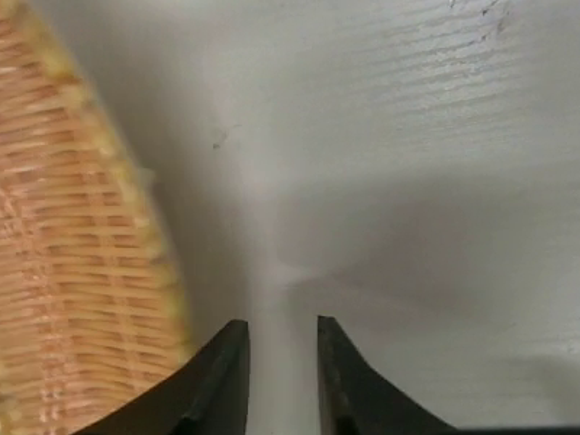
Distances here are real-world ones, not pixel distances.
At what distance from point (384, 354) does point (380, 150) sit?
0.193 ft

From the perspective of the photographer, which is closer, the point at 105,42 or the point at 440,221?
the point at 440,221

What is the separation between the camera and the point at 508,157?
137 mm

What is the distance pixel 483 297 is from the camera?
148mm

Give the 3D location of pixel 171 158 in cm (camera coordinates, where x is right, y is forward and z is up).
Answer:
(-3.6, 17.7, 1.8)

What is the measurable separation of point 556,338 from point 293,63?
9.9cm

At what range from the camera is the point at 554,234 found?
13.7 centimetres

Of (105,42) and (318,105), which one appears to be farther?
(105,42)

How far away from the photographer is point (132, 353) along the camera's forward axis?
17.9 cm

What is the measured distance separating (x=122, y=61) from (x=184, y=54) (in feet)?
0.073

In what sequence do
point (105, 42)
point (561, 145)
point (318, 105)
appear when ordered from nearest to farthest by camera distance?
point (561, 145) → point (318, 105) → point (105, 42)

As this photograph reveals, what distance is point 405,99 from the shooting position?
0.144 m

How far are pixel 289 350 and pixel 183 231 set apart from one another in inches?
1.97

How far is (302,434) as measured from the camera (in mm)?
184

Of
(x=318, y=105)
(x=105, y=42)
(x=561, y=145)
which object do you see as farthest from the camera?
(x=105, y=42)

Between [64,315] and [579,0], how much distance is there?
16.6 cm

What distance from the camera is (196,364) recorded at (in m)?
0.112

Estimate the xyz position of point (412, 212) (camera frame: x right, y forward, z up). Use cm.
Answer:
(3.2, 15.0, 0.1)

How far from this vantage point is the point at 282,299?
0.570ft

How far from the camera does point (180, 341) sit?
0.171 meters

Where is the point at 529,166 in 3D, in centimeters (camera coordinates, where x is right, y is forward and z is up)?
(5.7, 13.6, 1.2)

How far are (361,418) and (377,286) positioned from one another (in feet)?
0.267

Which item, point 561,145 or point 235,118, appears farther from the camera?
point 235,118
